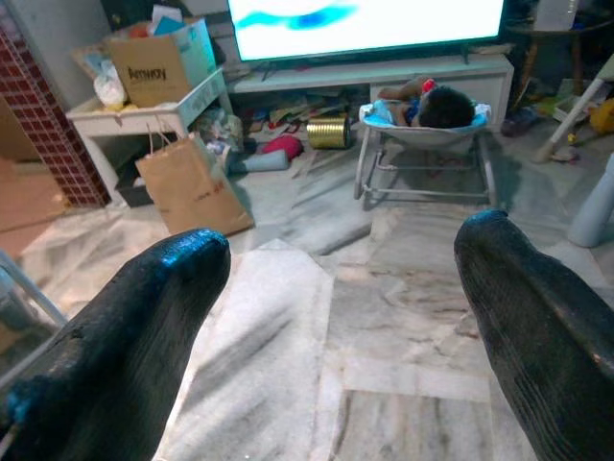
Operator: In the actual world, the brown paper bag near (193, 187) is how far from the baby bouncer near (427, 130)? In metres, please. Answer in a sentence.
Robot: A straight line from the brown paper bag near (193, 187) to the baby bouncer near (427, 130) would be 0.75 metres long.
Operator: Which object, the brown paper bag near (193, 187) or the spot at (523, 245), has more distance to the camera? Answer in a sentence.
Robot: Checking the brown paper bag near (193, 187) against the spot at (523, 245), the farther from the camera turns out to be the brown paper bag near (193, 187).
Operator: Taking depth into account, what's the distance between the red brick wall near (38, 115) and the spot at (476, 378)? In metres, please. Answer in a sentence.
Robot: The distance from the red brick wall near (38, 115) to the spot at (476, 378) is 1.68 metres.
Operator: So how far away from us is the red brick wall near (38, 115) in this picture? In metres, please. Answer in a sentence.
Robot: The image puts the red brick wall near (38, 115) at a depth of 1.44 metres.
